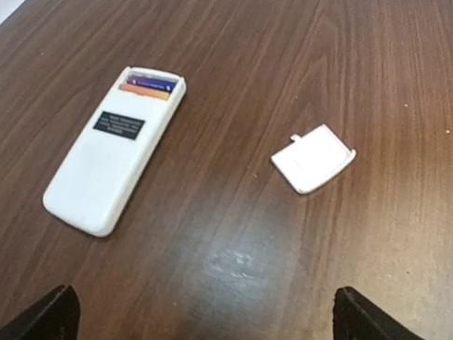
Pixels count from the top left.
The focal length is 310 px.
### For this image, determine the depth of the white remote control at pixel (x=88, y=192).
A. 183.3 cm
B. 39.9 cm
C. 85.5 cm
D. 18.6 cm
D

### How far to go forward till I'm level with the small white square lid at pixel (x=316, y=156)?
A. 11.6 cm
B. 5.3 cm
A

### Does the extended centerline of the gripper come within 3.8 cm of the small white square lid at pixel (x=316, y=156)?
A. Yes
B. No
B

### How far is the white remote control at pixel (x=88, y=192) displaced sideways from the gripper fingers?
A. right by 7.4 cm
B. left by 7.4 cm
B

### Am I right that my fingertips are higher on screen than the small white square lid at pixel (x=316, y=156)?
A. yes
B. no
B

